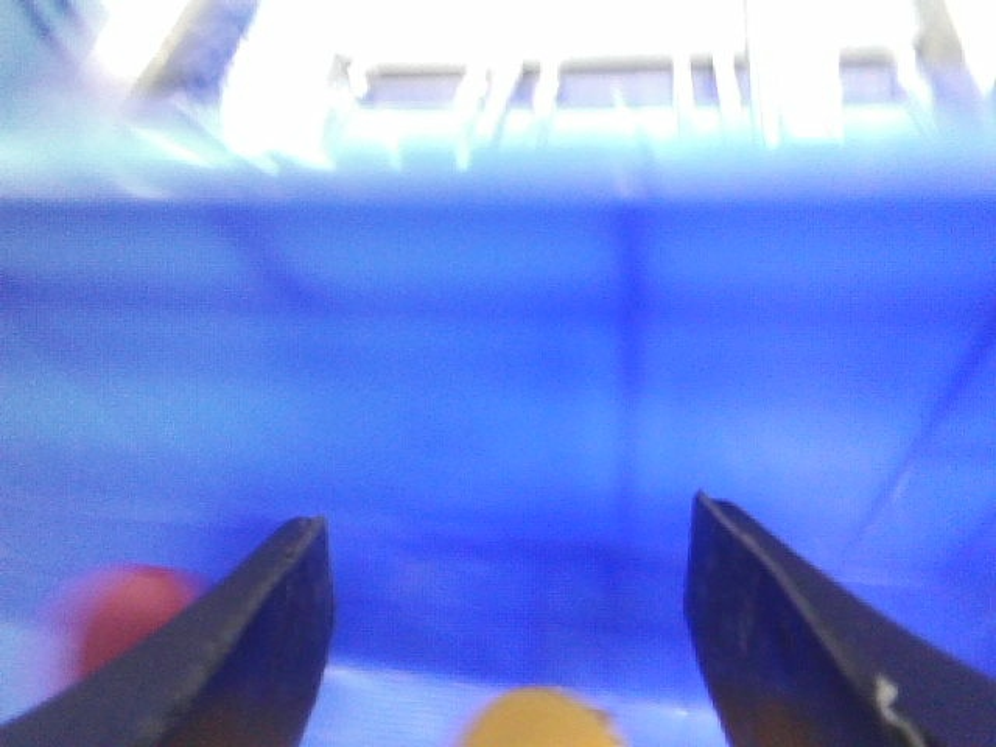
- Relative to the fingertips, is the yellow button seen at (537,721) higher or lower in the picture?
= lower
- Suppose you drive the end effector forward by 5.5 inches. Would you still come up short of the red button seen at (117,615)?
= no
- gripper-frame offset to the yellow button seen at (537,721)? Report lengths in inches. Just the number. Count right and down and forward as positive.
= 0.3, 2.4, 1.1
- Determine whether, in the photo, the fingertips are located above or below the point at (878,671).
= above
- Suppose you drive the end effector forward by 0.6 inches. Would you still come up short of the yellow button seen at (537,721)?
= yes
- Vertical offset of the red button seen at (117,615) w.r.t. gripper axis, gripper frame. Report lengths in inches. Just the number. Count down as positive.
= 2.2
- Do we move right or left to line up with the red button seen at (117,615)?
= left
